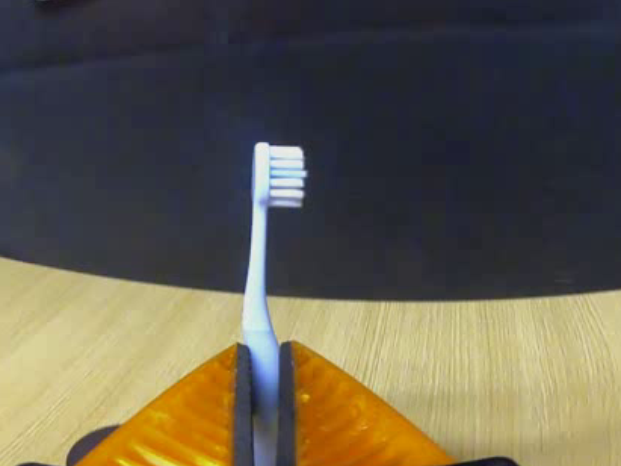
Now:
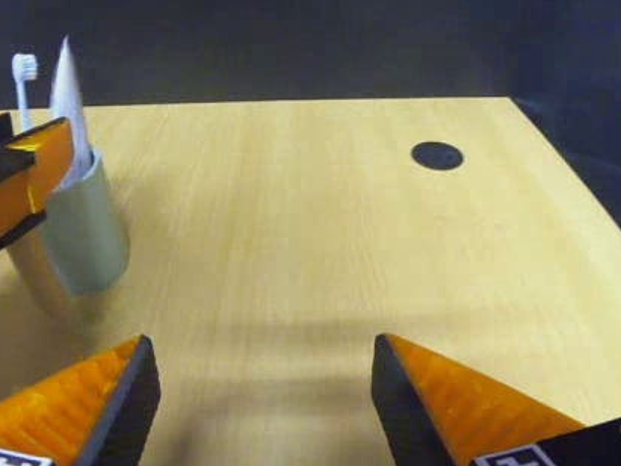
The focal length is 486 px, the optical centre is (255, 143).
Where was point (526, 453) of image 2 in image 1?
on the gripper
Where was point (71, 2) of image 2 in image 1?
hidden
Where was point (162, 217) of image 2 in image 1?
out of view
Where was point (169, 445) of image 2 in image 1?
out of view
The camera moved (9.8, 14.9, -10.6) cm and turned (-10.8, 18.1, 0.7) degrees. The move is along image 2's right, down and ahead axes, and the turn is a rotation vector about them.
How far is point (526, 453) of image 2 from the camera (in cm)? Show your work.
Same point in image 1: it moves with the camera, so can't triangulate
Depth by eye: about 6.4 cm
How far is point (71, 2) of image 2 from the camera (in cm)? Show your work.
Same point in image 1: hidden, so can't triangulate
Depth by eye: about 51.2 cm
